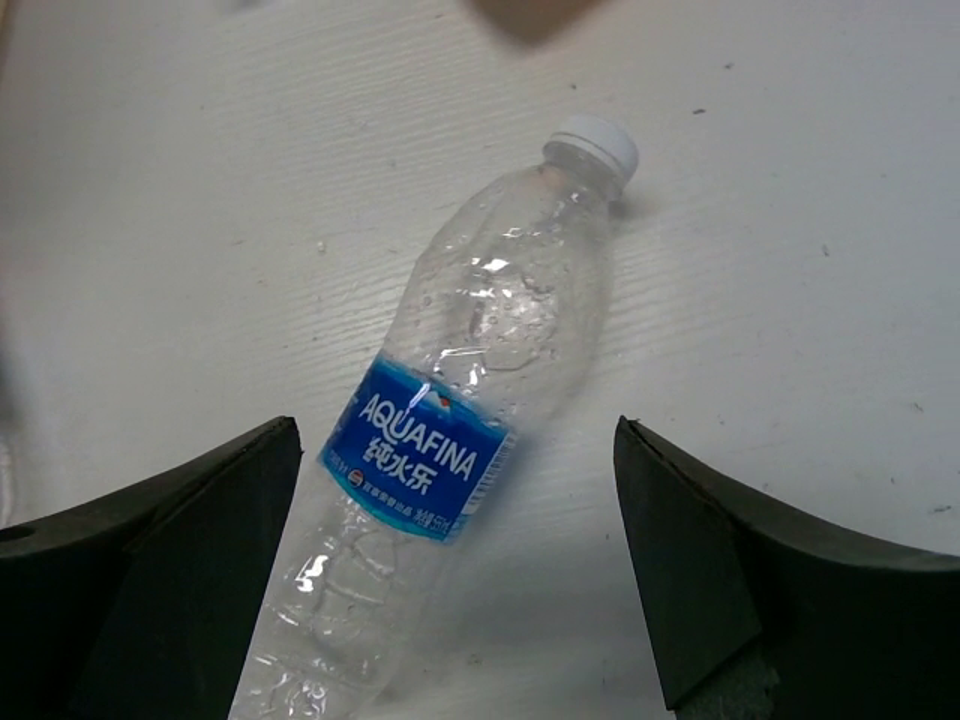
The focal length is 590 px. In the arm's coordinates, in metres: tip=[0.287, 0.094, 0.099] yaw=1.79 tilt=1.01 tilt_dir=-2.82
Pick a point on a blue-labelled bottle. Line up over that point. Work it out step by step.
Blue-labelled bottle: at (495, 330)
Going straight down, the gripper lands at: (477, 435)
Offset right in the image ~ 0.005 m
Offset up in the image ~ 0.033 m
Image right, in the arm's axes = (cos(yaw), sin(yaw)) = (cos(1.79), sin(1.79)) = (-0.217, 0.976)
Image up, in the arm's axes = (-sin(yaw), cos(yaw)) = (-0.976, -0.217)
Move = offset right * image right + offset up * image up = 0.005 * (-0.217, 0.976) + 0.033 * (-0.976, -0.217) = (-0.033, -0.002) m
Goal = tip + move = (0.287, 0.094) + (-0.033, -0.002) = (0.254, 0.092) m
Distance to move = sqrt((-0.033)**2 + (-0.002)**2) = 0.033 m
Lined up to begin with (within 0.02 m)? 0.033 >= 0.02, so no
